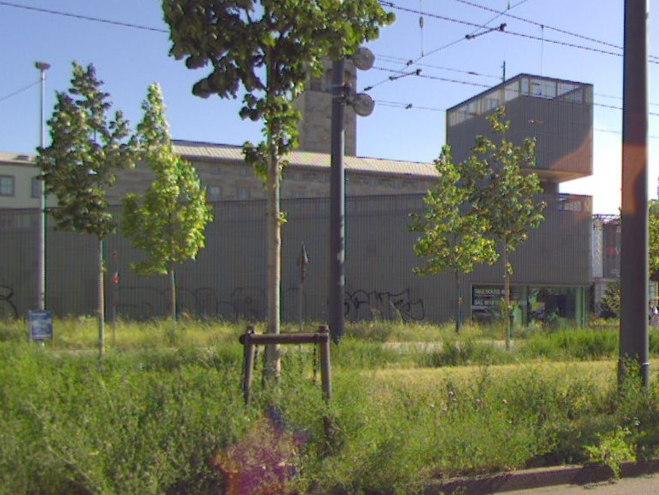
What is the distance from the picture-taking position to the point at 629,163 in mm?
9980

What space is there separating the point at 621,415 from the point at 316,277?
105ft

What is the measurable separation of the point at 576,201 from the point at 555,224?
1862mm

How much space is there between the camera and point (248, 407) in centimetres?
606

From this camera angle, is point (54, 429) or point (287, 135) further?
point (287, 135)

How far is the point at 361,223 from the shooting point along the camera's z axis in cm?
4130

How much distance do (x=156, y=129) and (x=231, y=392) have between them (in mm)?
26981

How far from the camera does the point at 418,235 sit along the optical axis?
35.5 meters

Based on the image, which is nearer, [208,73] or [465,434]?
[465,434]

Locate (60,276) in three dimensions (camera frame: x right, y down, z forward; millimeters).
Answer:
(-10923, 1207, 37232)

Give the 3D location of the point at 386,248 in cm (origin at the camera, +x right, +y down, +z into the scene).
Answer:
(290, 4, 4160)

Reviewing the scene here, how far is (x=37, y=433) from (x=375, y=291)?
36.4 metres

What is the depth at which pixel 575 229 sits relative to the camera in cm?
4507

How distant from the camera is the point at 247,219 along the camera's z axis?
130ft

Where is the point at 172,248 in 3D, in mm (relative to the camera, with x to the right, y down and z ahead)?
(-6715, 114, 38633)

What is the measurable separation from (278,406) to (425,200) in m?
30.8

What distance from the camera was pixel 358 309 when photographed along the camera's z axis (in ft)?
135

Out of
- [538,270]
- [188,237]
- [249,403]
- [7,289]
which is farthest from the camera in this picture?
[538,270]

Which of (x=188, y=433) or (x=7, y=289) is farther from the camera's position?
(x=7, y=289)

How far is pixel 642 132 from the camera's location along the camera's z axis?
33.0 feet

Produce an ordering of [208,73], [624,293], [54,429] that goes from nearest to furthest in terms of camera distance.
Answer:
[54,429], [208,73], [624,293]

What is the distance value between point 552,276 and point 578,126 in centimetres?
818

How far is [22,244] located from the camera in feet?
121
